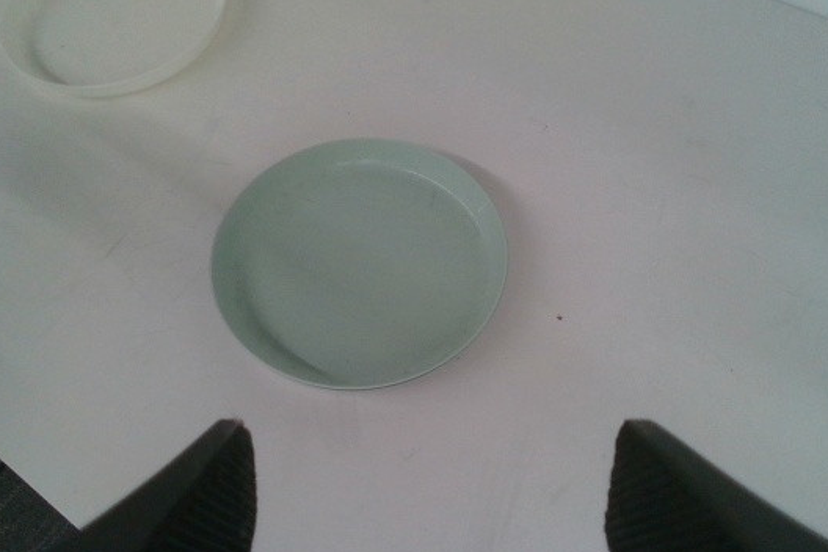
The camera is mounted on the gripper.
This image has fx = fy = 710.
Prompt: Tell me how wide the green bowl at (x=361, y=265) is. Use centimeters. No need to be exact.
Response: 18

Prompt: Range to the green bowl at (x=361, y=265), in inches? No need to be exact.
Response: 18

